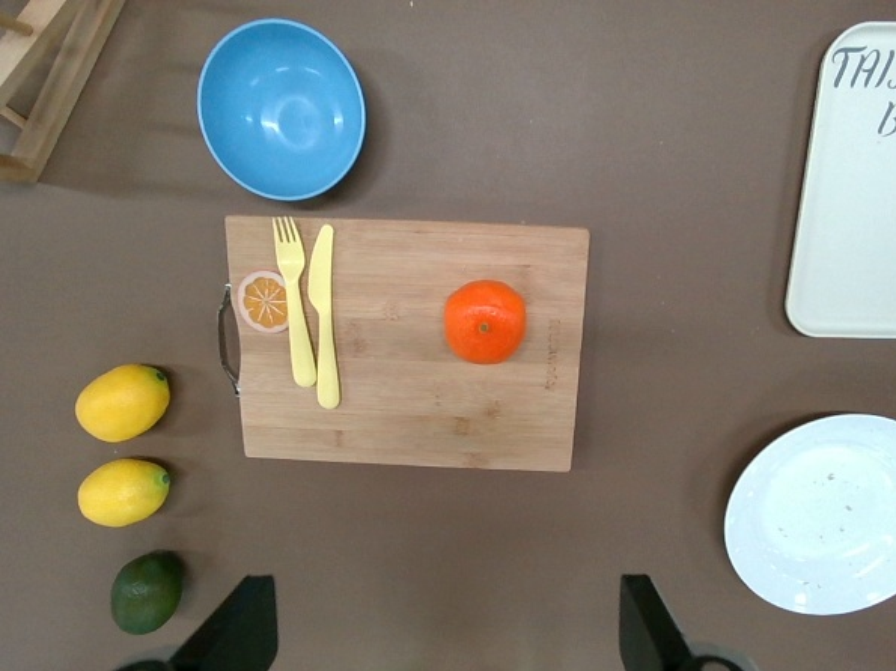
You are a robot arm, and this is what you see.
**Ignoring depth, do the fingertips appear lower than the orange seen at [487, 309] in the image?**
Yep

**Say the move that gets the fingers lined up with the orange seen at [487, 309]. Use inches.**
Right 0.4 inches, up 3.2 inches

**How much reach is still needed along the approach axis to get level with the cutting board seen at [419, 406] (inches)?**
15.9 inches

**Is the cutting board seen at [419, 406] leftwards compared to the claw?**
Yep

